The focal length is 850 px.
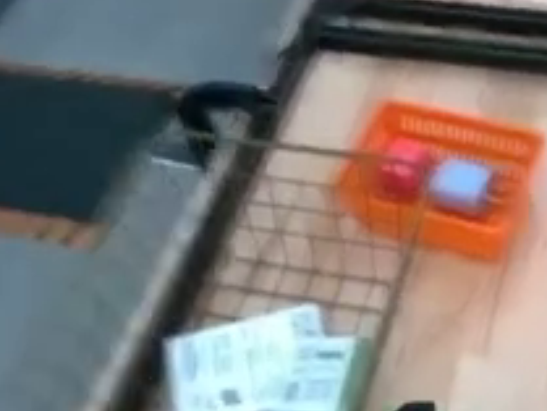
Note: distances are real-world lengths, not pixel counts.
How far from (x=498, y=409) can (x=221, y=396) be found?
205mm

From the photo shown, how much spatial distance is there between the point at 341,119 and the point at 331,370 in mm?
326

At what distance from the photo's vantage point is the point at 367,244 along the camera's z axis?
0.726 meters

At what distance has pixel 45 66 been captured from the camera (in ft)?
7.714

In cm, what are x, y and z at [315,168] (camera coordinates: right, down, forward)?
(4.1, -3.3, 79.7)

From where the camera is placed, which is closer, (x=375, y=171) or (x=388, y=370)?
(x=388, y=370)

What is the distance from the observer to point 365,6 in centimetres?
91.1

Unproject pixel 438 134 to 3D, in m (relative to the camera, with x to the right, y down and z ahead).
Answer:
(0.143, -0.062, 0.739)

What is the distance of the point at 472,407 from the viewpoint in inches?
23.92

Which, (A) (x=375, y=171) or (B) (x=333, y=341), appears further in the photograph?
(A) (x=375, y=171)

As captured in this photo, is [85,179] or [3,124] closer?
[85,179]

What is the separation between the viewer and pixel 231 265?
0.746 m

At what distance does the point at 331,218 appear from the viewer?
29.65 inches

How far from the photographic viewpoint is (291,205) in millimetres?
774

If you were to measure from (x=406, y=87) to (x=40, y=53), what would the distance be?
1713 millimetres

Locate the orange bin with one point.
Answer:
(441, 184)

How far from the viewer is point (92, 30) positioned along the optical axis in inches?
95.15

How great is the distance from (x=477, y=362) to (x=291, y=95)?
1.146ft
